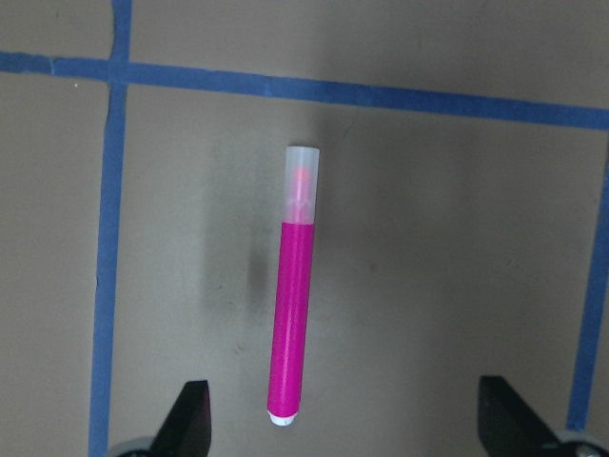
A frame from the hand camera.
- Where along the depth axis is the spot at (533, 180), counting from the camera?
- 21.3 cm.
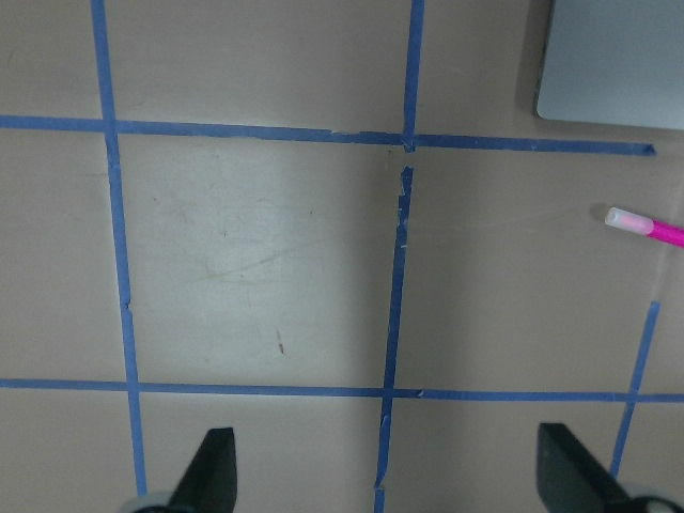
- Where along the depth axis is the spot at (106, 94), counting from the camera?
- 38.9 cm.
